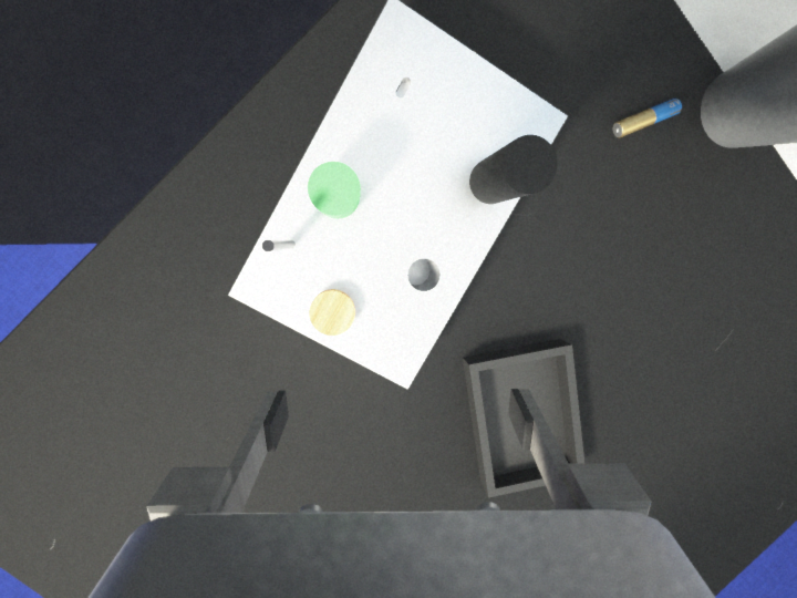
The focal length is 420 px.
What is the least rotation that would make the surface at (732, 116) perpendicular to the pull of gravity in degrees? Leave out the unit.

82

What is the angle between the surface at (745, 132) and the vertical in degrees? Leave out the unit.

8

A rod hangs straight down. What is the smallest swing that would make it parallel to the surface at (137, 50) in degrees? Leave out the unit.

0

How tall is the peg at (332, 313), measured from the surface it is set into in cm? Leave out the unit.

0.8

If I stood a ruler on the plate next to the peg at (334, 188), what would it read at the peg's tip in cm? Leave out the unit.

3.6

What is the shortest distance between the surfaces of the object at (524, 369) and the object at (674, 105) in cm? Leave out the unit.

14.3

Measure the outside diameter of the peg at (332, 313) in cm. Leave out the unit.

2.6

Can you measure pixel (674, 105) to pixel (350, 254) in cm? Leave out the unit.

23.8

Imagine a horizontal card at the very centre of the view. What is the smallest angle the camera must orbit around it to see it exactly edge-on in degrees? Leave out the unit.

80

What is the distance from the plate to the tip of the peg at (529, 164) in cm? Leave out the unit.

5.5

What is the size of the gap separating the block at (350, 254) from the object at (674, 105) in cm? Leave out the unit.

5.2

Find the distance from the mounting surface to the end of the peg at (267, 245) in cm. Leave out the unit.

6.2

